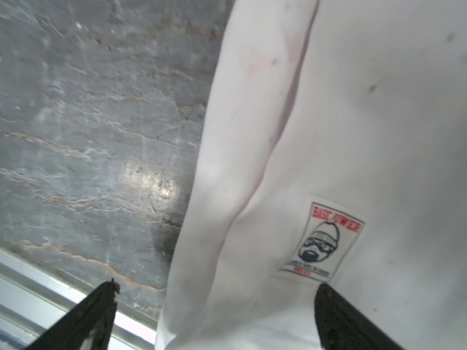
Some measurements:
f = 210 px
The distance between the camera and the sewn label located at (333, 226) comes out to 4.1 inches.
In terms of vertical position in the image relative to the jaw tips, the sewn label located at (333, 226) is further up.
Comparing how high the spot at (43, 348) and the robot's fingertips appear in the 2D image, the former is lower.
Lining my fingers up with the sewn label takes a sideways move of 2.3 inches to the right.
